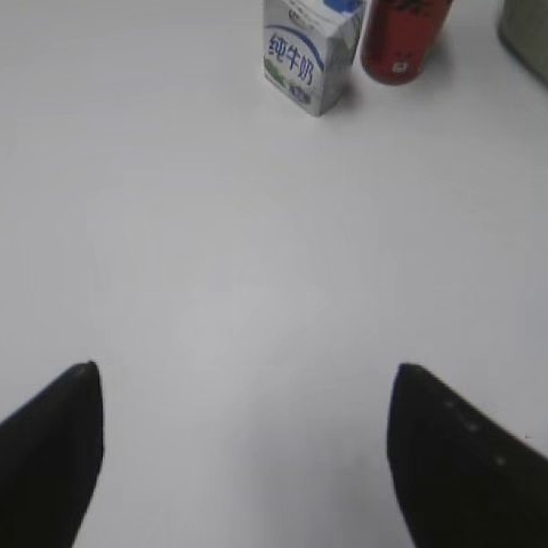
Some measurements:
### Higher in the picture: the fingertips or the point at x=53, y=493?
the fingertips

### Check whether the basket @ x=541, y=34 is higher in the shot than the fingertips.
yes

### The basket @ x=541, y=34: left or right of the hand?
right

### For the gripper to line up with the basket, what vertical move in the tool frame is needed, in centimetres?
8 up

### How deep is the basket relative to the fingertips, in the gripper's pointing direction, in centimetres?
36

